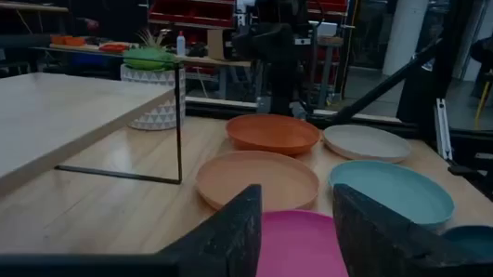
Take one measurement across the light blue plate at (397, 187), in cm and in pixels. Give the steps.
Physical size ~ 18.2 cm
Edge pixels: (340, 164), (452, 213)
Apparent size = sqrt((452 - 340)**2 + (213 - 164)**2) = 122 px
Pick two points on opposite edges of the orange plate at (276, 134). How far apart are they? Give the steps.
Physical size ~ 19.4 cm
Edge pixels: (226, 128), (318, 139)
Apparent size = sqrt((318 - 226)**2 + (139 - 128)**2) = 93 px
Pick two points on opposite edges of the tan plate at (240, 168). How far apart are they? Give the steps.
Physical size ~ 18.5 cm
Edge pixels: (196, 178), (318, 183)
Apparent size = sqrt((318 - 196)**2 + (183 - 178)**2) = 122 px
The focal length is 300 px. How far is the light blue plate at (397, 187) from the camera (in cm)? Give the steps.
Depth = focal length * physical size / apparent size = 300 * 18.2 / 122 = 44.8 cm
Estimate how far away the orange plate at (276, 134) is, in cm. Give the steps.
Depth = focal length * physical size / apparent size = 300 * 19.4 / 93 = 62.6 cm
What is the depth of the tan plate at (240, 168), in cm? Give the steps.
Depth = focal length * physical size / apparent size = 300 * 18.5 / 122 = 45.5 cm
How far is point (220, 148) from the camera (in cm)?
57.7
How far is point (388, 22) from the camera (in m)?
4.503
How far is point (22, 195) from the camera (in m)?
0.366
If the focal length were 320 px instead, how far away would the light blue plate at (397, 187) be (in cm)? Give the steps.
Depth = focal length * physical size / apparent size = 320 * 18.2 / 122 = 47.7 cm
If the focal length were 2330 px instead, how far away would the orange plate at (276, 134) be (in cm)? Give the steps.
Depth = focal length * physical size / apparent size = 2330 * 19.4 / 93 = 486.0 cm
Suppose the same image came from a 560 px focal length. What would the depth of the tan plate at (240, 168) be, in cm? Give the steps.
Depth = focal length * physical size / apparent size = 560 * 18.5 / 122 = 84.9 cm
